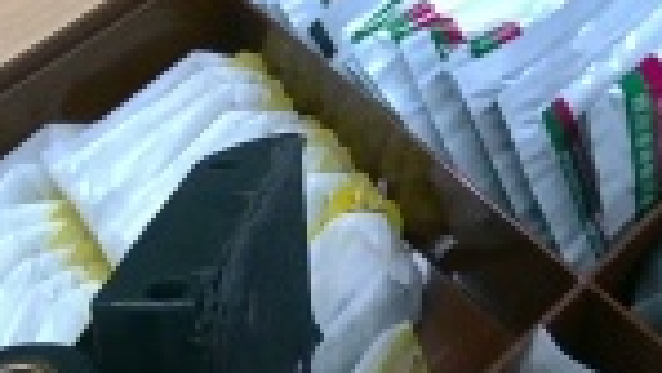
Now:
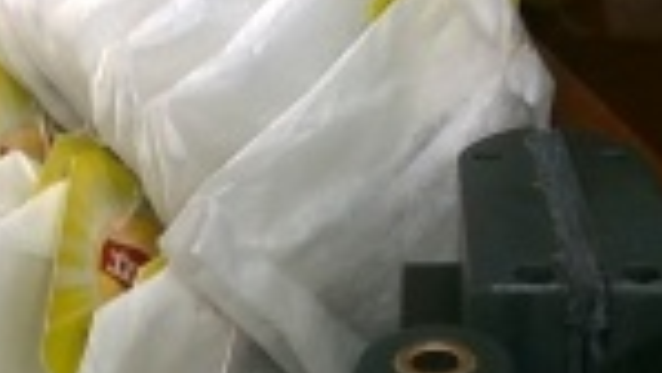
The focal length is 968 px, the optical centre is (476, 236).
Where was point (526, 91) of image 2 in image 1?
[401, 278]
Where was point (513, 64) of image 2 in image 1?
[392, 263]
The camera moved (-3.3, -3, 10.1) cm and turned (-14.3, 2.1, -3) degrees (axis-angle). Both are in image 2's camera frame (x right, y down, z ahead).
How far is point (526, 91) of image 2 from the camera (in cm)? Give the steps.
In image 1: (401, 278)
Lens distortion: small
With the camera's turn undone = (401, 278) rotated by (14.3, -2.1, 3) degrees = (367, 28)
Disparity in x = 367 − 526 = -159 px
Pixels from centre = 367 − 476 = -109 px
Depth = (focal length × move right − pixels from centre × move ahead) ÷ disparity = (968 × (-3.3) − (-109) × 10.1) ÷ (-159) = (-3194.4 − (-1100.9)) ÷ (-159) = -2093.5 ÷ (-159) = 13.2 cm
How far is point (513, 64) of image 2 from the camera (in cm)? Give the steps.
In image 1: (392, 263)
Lens distortion: small
With the camera's turn undone = (392, 263) rotated by (14.3, -2.1, 3) degrees = (359, 12)
Disparity in x = 359 − 513 = -154 px
Pixels from centre = 359 − 476 = -117 px
Depth = (focal length × move right − pixels from centre × move ahead) ÷ disparity = (968 × (-3.3) − (-117) × 10.1) ÷ (-154) = (-3194.4 − (-1181.7)) ÷ (-154) = -2012.7 ÷ (-154) = 13.1 cm
